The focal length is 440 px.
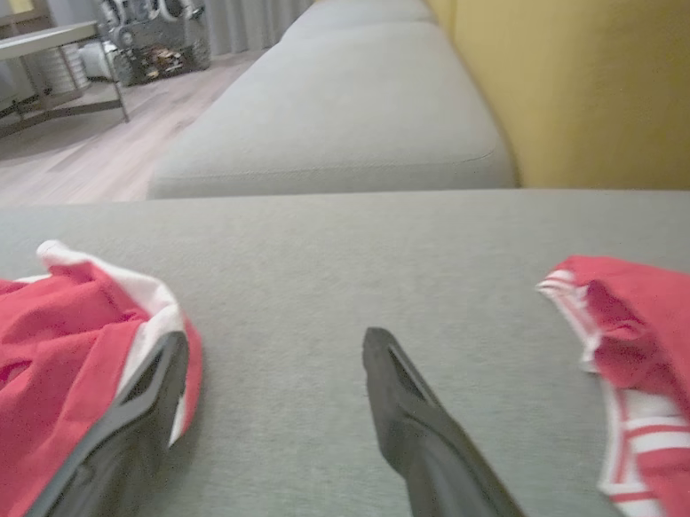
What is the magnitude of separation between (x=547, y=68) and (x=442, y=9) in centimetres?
119.3

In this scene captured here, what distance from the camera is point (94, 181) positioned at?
1.608 m

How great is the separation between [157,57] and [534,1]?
3049 millimetres

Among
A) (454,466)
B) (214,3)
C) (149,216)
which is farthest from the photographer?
(214,3)

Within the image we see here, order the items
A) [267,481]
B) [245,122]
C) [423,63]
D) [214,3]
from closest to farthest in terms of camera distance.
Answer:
[267,481] → [245,122] → [423,63] → [214,3]

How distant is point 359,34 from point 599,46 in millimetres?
931

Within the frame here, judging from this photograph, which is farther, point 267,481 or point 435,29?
point 435,29

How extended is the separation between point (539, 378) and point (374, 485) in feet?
0.361

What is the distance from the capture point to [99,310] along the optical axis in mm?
236

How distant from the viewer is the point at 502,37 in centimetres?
83.3

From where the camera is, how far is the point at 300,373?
256 millimetres

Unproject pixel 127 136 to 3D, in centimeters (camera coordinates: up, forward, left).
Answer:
(60.0, 204.3, 104.8)

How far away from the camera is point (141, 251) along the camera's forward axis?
1.269 feet

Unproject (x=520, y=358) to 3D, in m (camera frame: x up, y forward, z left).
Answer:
(-0.057, 0.261, -0.098)

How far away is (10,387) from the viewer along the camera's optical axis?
0.185 meters

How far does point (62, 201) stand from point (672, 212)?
1686 millimetres

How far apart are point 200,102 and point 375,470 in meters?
2.553

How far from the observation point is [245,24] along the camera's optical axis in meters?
3.567

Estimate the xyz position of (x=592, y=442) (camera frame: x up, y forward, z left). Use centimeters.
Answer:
(-8.8, 21.8, -11.7)

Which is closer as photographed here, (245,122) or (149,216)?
(149,216)

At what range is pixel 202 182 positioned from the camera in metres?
0.661

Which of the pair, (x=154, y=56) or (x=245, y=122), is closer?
(x=245, y=122)

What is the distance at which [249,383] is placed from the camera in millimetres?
250
